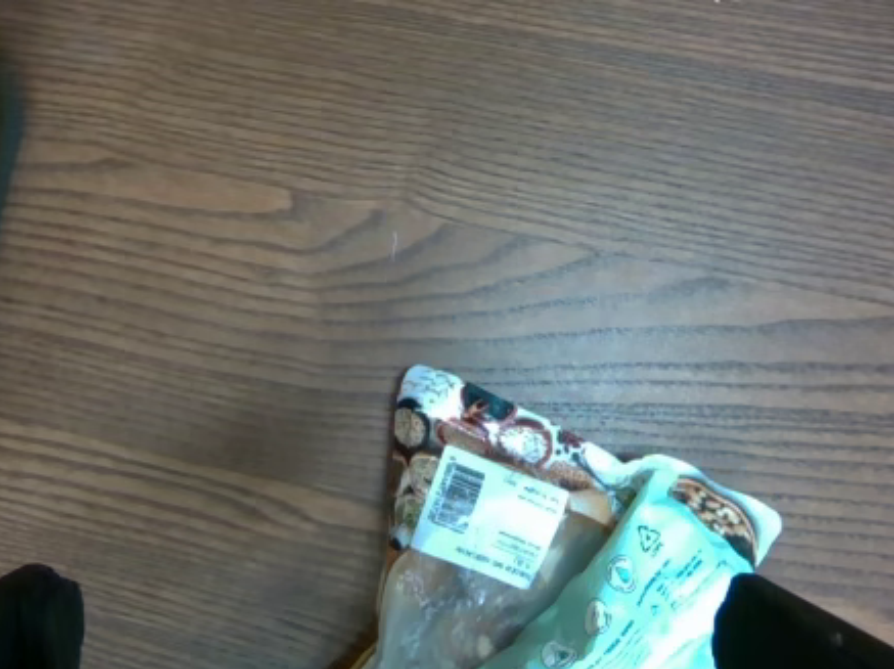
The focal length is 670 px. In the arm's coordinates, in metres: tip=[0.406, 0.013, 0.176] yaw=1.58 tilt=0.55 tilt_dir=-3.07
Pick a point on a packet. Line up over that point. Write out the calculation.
Packet: at (547, 625)
Where the gripper would land: (403, 500)
Offset right in the picture ≈ 0.051 m
Offset up in the picture ≈ -0.042 m
Picture right, in the arm's axes = (cos(yaw), sin(yaw)) = (cos(1.58), sin(1.58)) = (-0.009, 1.000)
Picture up, in the arm's axes = (-sin(yaw), cos(yaw)) = (-1.000, -0.009)
Move = offset right · picture right + offset up · picture up = 0.051 · (-0.009, 1.000) + (-0.042) · (-1.000, -0.009) = (0.042, 0.051) m
Target = tip + move = (0.406, 0.013) + (0.042, 0.051) = (0.448, 0.064) m
Length of the move = √(0.042² + 0.051²) = 0.066 m
Already lined up (within 0.02 m)? 0.066 ≥ 0.02, so no
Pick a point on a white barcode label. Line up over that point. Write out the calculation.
White barcode label: at (494, 510)
Where the gripper would land: (403, 500)
Offset right in the picture ≈ 0.033 m
Offset up in the picture ≈ -0.003 m
Picture right, in the arm's axes = (cos(yaw), sin(yaw)) = (cos(1.58), sin(1.58)) = (-0.009, 1.000)
Picture up, in the arm's axes = (-sin(yaw), cos(yaw)) = (-1.000, -0.009)
Move = offset right · picture right + offset up · picture up = 0.033 · (-0.009, 1.000) + (-0.003) · (-1.000, -0.009) = (0.003, 0.033) m
Target = tip + move = (0.406, 0.013) + (0.003, 0.033) = (0.409, 0.046) m
Length of the move = √(0.003² + 0.033²) = 0.033 m
Already lined up (within 0.02 m)? 0.033 ≥ 0.02, so no
